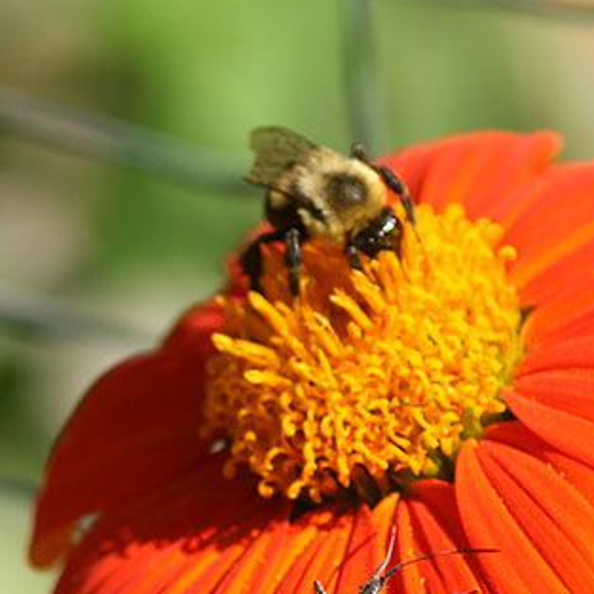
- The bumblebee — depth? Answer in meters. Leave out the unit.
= 0.178
